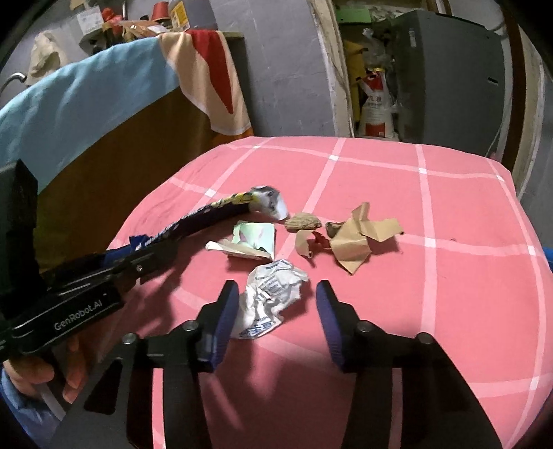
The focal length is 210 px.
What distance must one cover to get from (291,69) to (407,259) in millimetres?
572

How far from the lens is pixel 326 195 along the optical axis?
0.19 meters

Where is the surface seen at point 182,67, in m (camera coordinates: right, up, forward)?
(-0.164, 0.289, 0.267)

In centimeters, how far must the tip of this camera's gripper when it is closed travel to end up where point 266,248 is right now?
3.7

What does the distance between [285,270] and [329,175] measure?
13.5 cm

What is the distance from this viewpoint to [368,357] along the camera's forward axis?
5.8cm

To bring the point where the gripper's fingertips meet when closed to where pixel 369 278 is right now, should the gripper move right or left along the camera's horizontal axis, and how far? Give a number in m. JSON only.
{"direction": "right", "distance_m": 0.060}

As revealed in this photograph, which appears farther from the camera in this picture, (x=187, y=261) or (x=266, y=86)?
(x=266, y=86)

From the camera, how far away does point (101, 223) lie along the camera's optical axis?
20.9 cm

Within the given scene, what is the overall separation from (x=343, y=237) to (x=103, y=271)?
0.484 feet

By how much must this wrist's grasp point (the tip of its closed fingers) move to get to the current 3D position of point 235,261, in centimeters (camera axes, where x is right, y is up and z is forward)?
(-3.0, 1.3, 2.7)

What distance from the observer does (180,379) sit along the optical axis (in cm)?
4.9

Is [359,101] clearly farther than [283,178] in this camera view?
Yes

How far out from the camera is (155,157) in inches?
11.09

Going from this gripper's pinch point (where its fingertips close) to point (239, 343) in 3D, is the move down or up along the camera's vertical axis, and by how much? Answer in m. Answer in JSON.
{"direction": "down", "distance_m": 0.029}

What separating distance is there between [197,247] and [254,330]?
3.71 inches

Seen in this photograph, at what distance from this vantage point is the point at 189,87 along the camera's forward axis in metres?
0.30

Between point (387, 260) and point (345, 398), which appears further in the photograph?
point (387, 260)

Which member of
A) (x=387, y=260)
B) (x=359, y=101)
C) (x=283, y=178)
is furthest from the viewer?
(x=359, y=101)

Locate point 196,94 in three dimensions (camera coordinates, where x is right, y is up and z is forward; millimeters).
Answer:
(-147, 255, 319)

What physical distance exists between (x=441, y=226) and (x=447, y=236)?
0.037 feet

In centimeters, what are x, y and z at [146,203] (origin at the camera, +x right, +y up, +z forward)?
(-15.9, 3.3, 22.9)

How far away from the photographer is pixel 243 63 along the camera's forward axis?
47.2 cm

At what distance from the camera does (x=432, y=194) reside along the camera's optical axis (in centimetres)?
15.9

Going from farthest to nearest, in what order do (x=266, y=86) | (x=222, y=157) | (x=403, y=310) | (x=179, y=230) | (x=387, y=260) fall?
(x=266, y=86)
(x=222, y=157)
(x=179, y=230)
(x=387, y=260)
(x=403, y=310)

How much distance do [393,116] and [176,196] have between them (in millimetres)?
1515

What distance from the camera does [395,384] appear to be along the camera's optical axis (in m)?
0.07
